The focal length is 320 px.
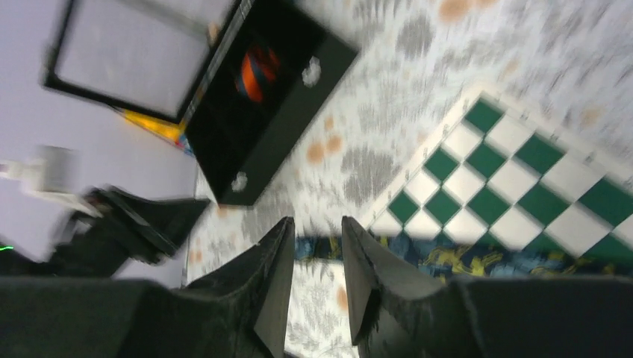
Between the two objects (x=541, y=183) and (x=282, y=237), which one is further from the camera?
(x=541, y=183)

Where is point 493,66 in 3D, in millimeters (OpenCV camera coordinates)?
(207, -139, 382)

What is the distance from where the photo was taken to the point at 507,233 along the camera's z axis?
0.35 m

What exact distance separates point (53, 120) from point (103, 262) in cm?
51.0

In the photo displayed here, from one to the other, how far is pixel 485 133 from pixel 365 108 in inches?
7.05

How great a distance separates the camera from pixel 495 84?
14.85 inches

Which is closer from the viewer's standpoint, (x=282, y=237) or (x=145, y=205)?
(x=282, y=237)

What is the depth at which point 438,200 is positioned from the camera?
1.325 ft

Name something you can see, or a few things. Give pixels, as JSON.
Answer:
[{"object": "rolled red-orange striped tie", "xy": [254, 71]}]

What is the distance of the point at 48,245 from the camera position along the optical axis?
0.64 m

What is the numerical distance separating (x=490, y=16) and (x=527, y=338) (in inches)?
18.14

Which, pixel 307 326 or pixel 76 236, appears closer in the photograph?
pixel 76 236

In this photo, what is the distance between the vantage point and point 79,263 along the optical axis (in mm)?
302

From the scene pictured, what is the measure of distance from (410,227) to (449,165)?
9.4 cm

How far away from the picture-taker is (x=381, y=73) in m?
0.48

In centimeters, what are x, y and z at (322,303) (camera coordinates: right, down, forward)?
(0.5, 18.9, 50.3)

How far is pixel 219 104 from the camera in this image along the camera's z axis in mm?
655

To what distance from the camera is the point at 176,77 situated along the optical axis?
0.69 meters
